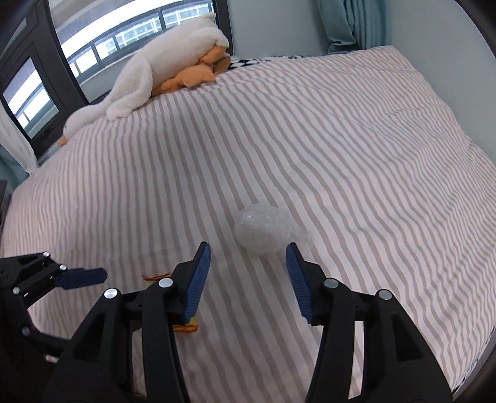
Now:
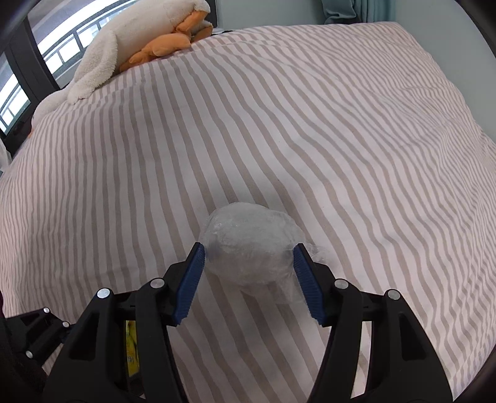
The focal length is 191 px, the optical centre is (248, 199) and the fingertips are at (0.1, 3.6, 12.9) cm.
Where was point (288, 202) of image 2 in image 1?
[290, 203]
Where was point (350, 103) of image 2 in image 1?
[339, 132]
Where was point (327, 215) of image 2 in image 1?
[315, 212]
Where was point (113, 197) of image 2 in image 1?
[165, 199]
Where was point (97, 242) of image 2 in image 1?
[151, 232]
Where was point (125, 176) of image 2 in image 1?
[174, 185]
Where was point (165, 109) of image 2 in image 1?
[203, 137]
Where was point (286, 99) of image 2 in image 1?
[290, 131]
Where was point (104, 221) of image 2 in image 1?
[158, 216]
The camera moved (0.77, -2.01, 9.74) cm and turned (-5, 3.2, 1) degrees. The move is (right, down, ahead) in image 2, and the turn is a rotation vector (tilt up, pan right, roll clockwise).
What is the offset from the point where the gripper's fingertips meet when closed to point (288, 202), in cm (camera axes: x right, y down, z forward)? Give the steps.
In image 1: (290, 203)
Lens distortion: small
Corrected for the turn = (290, 203) rotated by (5, -3.2, -1) degrees = (279, 186)
Parallax in y = 186 - 202 = -16 px
Pixels from centre = 186 - 199 = -13 px
Depth = (focal length * move down - pixels from centre * move ahead) / parallax = (191 * (-2.01) - (-13) * 9.74) / (-16) = (-383.91 - (-126.62)) / (-16) = -257.29 / (-16) = 16.1 cm
Right of the camera = (x - centre x) * depth / focal length = (288 - 248) * 16.1 / 191 = 3.4 cm
Down from the camera = (y - centre y) * depth / focal length = (202 - 199) * 16.1 / 191 = 0.3 cm
From the fingertips = (right, down, depth) - fingertips = (3.4, 0.3, 16.1) - (0.1, 3.6, 12.9) = (3.3, -3.3, 3.2) cm
Would the fingertips close on that exact spot? no
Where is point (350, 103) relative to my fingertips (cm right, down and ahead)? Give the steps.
In image 1: (339, 132)
Lens distortion: too large to triangulate
Estimated depth ~ 22.2 cm
Right of the camera ~ 14.9 cm
Down from the camera ~ -14.1 cm
From the fingertips = (right, down, depth) - fingertips = (14.9, -14.1, 22.2) - (0.1, 3.6, 12.9) = (14.8, -17.7, 9.3) cm
Would the fingertips close on that exact spot? no
